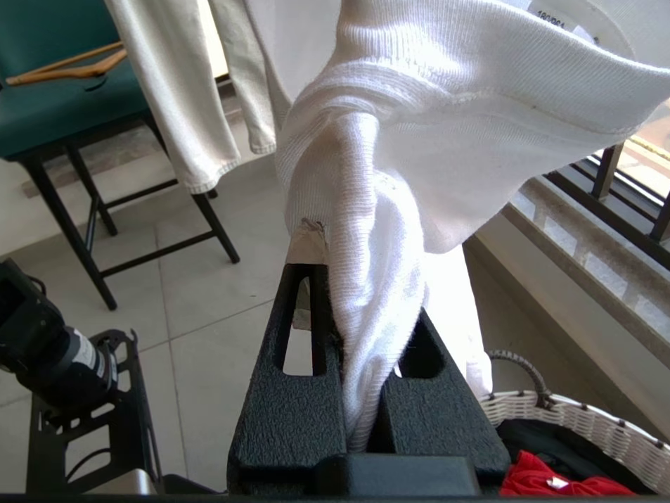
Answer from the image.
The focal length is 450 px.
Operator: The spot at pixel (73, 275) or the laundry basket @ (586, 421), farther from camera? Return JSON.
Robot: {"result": "spot at pixel (73, 275)"}
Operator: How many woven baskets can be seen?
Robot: One
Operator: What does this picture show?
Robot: A black robot gripper is grasping white ribbed fabric in a room with pale floor tiles, a green chair, and a basket of dark and red cloth near a window.
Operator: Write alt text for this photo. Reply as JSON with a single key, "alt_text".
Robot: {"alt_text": "A black gripper holds a bunched white knit garment above a tiled floor, with a green chair on the left and a woven basket at the lower right."}
